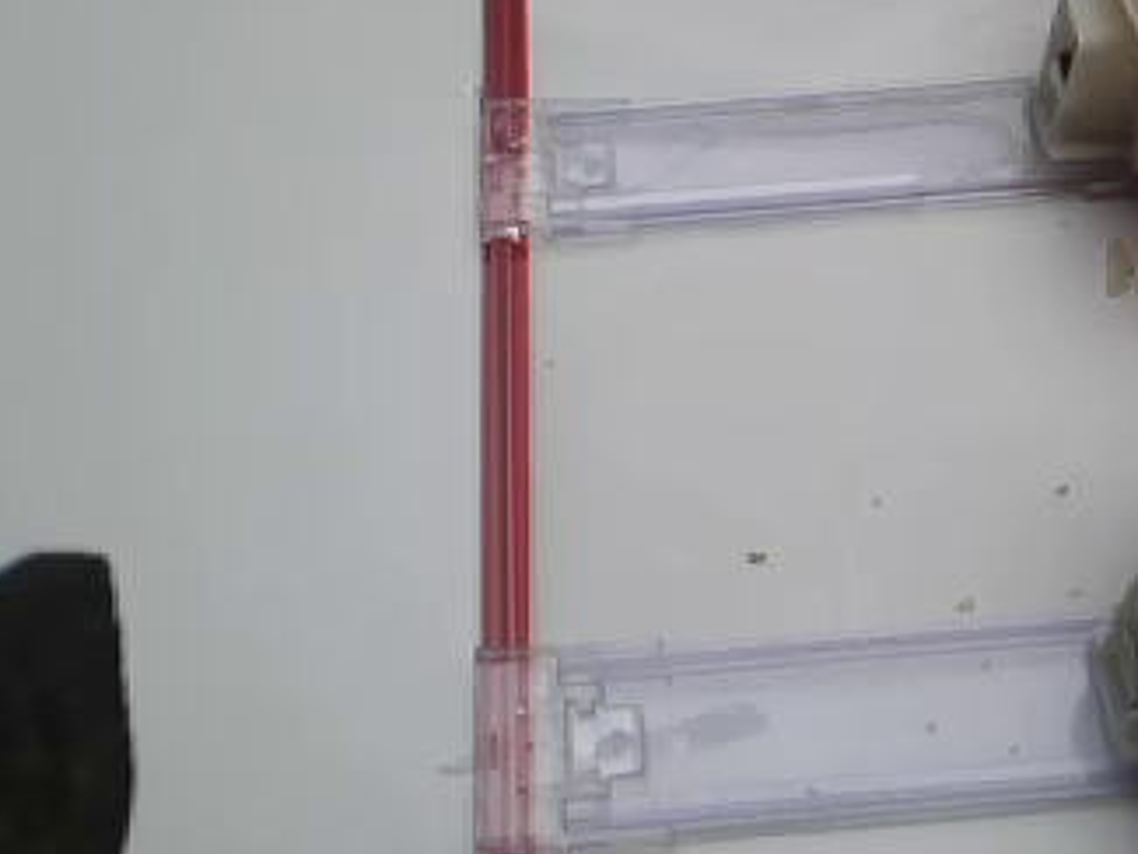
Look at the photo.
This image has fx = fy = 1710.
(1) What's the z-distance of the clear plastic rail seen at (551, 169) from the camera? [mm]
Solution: 408 mm
